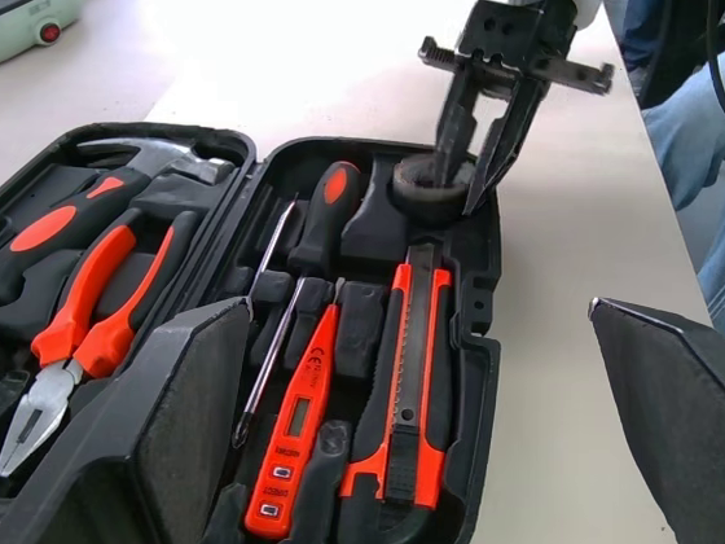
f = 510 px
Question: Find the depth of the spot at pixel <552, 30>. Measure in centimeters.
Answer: About 25.2 cm from the camera.

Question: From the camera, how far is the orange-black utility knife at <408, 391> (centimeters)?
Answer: 21.1 cm or so.

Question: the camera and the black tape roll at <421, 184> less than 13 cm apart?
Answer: no

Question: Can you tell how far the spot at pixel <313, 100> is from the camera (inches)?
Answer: Estimated at 16.8 in.

